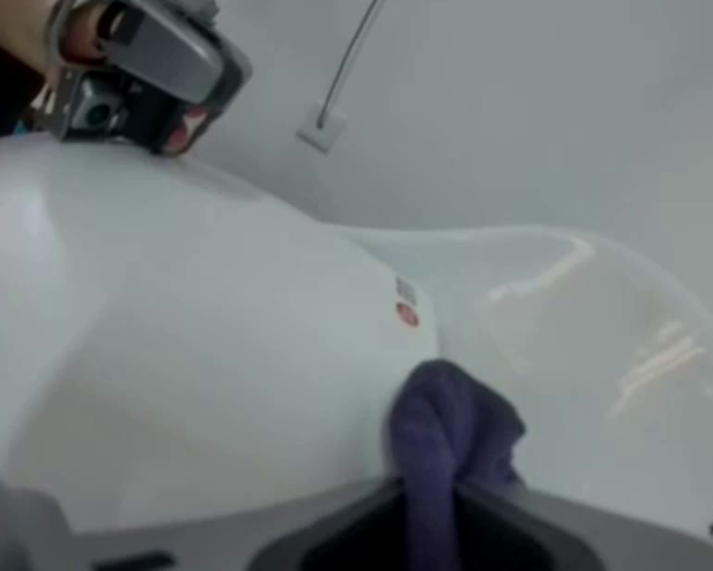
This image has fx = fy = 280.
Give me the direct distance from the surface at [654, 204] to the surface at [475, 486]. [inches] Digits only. 25.7
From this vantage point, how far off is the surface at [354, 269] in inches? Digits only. 7.8
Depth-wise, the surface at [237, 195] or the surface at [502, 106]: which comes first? surface at [237, 195]
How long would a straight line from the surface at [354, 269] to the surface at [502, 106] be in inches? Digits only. 25.0
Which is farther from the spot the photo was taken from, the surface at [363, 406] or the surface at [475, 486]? surface at [363, 406]
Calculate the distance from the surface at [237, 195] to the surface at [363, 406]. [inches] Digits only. 6.4
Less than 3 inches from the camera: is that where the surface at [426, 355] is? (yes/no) No.
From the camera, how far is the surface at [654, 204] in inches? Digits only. 14.3
